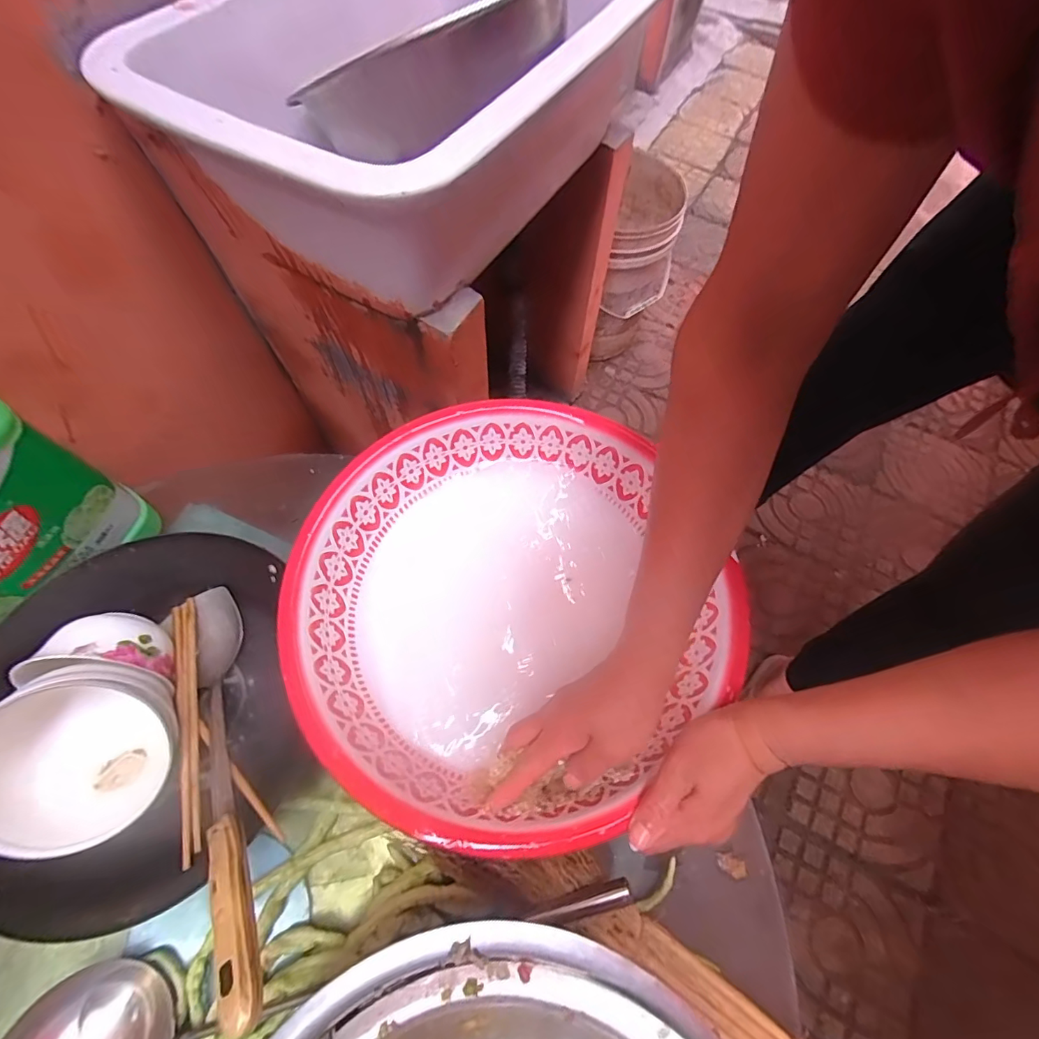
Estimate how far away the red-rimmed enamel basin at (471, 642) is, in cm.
45.2
